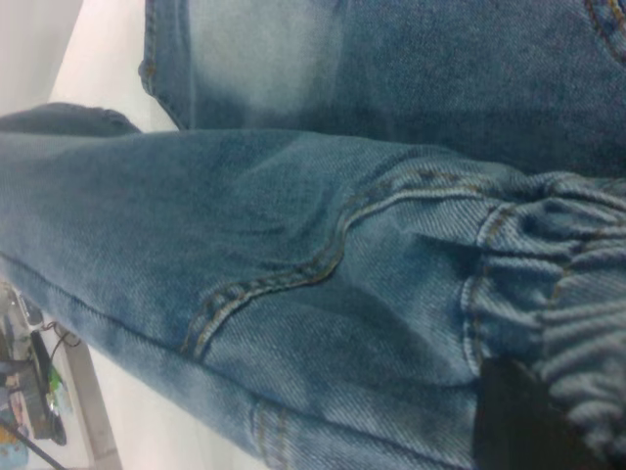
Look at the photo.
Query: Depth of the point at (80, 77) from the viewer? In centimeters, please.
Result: 64.4 cm
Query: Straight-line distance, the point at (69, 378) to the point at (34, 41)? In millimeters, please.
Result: 1314 mm
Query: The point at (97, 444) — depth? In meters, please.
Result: 1.791 m
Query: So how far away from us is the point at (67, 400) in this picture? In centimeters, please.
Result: 183.6 cm
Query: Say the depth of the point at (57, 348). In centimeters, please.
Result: 186.2 cm
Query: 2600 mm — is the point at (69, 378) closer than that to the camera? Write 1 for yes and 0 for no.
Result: 1
